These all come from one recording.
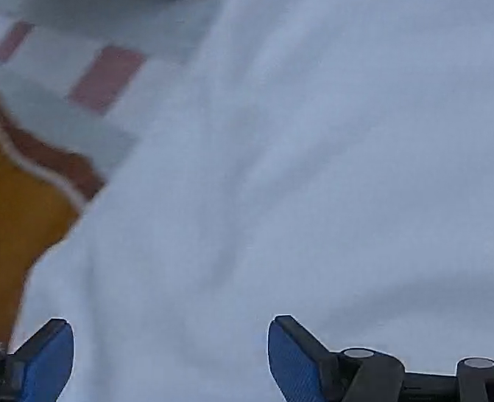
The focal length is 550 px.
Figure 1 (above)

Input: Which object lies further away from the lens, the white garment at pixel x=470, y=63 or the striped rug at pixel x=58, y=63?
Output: the striped rug
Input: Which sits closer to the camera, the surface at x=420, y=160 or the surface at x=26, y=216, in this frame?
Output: the surface at x=420, y=160
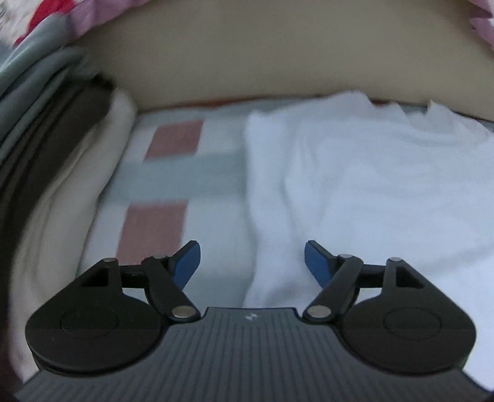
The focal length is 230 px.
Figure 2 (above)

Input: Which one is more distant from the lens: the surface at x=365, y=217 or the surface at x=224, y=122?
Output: the surface at x=224, y=122
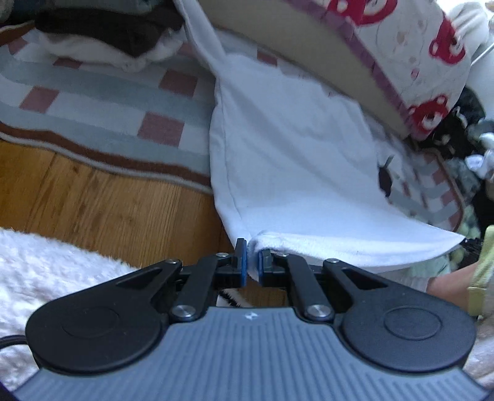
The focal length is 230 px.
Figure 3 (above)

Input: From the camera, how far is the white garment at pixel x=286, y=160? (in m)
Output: 0.401 meters
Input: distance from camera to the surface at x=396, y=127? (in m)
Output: 0.895 meters
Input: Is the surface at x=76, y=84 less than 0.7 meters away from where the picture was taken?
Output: yes
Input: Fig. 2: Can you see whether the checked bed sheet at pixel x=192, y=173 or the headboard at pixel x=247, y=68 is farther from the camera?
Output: the headboard
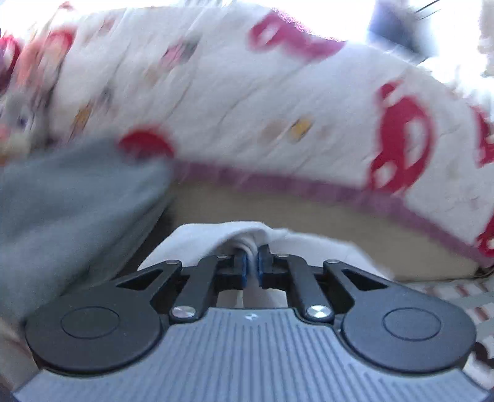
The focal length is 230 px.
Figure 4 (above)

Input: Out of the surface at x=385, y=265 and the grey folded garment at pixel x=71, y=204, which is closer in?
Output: the grey folded garment at pixel x=71, y=204
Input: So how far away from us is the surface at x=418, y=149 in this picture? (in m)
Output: 0.423 meters
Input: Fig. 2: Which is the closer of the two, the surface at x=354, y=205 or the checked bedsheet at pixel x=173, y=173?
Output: the surface at x=354, y=205
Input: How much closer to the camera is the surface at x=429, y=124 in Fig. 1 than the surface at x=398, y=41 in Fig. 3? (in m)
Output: 0.300 meters
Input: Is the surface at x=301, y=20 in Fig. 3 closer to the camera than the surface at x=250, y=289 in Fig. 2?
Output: no
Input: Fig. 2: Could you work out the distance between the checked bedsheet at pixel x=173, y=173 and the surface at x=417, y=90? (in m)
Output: 0.386 meters
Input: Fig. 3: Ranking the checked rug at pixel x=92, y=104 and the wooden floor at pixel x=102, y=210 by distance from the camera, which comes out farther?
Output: the checked rug
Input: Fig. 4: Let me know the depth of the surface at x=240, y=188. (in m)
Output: 0.469 meters
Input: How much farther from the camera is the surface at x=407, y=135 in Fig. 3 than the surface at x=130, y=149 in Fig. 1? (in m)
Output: 0.606 meters
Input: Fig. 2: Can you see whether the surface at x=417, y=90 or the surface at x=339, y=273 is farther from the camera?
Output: the surface at x=417, y=90
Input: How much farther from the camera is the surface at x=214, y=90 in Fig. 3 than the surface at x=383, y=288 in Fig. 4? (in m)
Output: 0.310 meters
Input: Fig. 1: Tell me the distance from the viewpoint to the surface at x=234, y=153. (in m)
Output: 0.266 meters
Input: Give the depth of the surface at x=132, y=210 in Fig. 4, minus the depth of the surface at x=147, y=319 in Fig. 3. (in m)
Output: 0.192 meters
